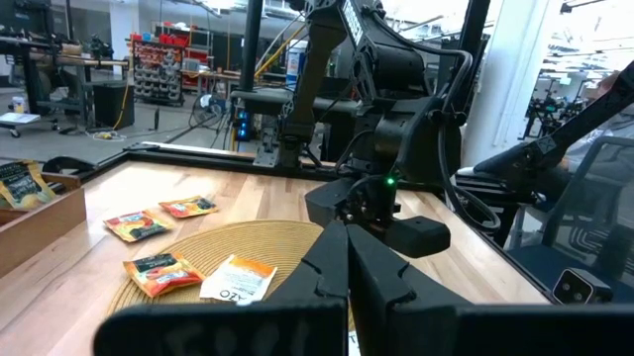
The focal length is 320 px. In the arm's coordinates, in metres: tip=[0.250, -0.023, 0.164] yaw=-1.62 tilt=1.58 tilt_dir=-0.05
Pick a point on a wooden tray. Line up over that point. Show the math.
Wooden tray: pixel (32, 227)
Going straight down, the gripper lands: below the picture
Offset right in the picture ~ -0.323 m
Offset up in the picture ~ 0.230 m
Picture right, in the arm's axes = (cos(yaw), sin(yaw)) = (cos(-1.62), sin(-1.62)) = (-0.049, -0.999)
Picture up, in the arm's axes = (-sin(yaw), cos(yaw)) = (0.999, -0.049)
Move = offset right * picture right + offset up * picture up = -0.323 * (-0.049, -0.999) + 0.230 * (0.999, -0.049) = (0.246, 0.311) m
New position = tip + move = (0.250, -0.023) + (0.246, 0.311) = (0.496, 0.288) m
Distance to move = sqrt(0.246**2 + 0.311**2) = 0.397 m
Lined up to begin with (within 0.02 m)? 0.397 >= 0.02, so no
